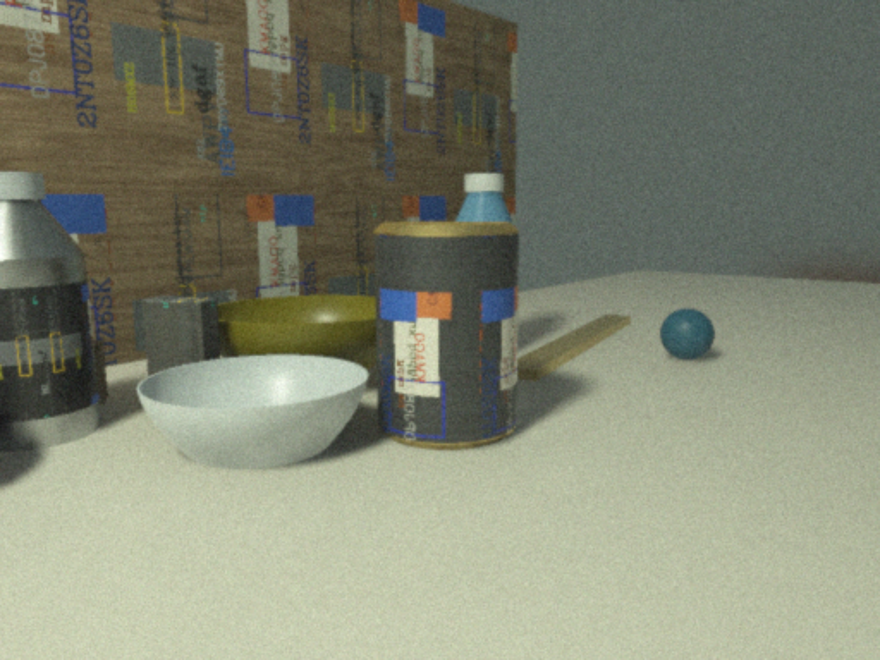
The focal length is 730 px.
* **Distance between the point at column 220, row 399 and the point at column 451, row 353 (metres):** 0.140 meters
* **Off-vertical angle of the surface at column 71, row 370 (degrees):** 0 degrees
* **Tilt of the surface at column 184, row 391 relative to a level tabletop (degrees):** 63 degrees
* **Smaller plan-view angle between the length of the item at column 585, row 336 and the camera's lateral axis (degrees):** 62 degrees
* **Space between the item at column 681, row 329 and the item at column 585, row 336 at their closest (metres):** 0.059 meters
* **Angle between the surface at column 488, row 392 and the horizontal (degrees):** 90 degrees
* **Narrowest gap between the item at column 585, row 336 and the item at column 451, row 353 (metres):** 0.086 meters
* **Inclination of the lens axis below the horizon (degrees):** 10 degrees
